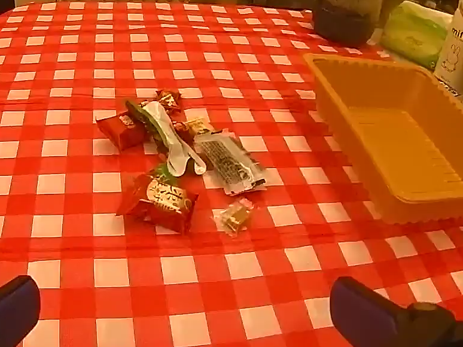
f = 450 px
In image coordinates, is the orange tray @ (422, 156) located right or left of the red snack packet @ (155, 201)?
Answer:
right
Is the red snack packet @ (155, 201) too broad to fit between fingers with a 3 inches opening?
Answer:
no
